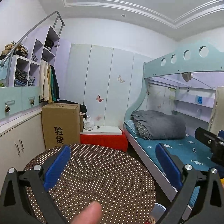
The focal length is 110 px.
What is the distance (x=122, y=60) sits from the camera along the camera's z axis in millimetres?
1773

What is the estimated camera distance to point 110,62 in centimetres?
174.6

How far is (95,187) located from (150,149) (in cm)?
99.5

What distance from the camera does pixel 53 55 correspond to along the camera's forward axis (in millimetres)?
1421

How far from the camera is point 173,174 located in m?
0.07

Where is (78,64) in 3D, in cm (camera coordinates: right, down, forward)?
(-58.5, -82.6, 166.0)

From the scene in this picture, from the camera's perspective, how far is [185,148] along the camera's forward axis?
1140 millimetres

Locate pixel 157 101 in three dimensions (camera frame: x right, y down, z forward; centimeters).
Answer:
(94.5, -21.6, 203.7)

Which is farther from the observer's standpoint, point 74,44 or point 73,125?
point 74,44

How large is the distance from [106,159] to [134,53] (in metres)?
1.92

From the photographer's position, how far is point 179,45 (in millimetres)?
1962

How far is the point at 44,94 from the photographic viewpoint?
1149 mm

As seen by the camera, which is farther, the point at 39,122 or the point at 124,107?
the point at 124,107

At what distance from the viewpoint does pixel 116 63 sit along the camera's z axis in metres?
1.77

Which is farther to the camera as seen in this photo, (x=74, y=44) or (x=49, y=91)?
(x=74, y=44)

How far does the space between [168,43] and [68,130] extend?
8.933ft

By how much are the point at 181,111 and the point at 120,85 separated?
134.9cm
